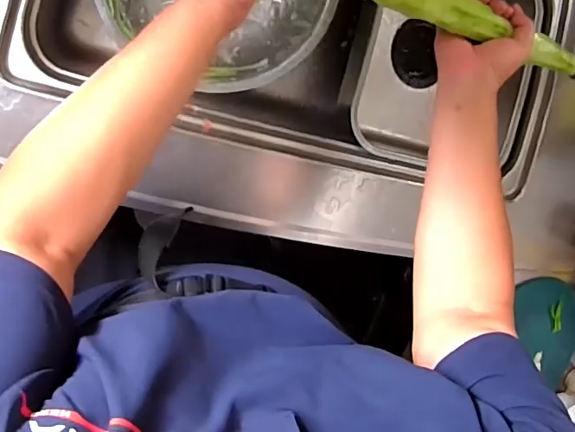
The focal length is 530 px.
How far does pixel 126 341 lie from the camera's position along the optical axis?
11.87 inches

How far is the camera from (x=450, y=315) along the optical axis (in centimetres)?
45.7

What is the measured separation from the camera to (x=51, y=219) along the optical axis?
0.340m

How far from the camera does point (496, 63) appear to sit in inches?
19.56

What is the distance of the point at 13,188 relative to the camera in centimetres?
32.7

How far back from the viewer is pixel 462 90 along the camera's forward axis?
49.9 centimetres

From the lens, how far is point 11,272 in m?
0.282

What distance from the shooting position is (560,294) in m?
0.868

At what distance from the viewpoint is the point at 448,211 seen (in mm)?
482

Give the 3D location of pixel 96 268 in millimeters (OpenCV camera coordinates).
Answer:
(-252, 78, 686)

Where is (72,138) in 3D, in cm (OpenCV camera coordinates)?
(-14.8, -5.0, 34.4)
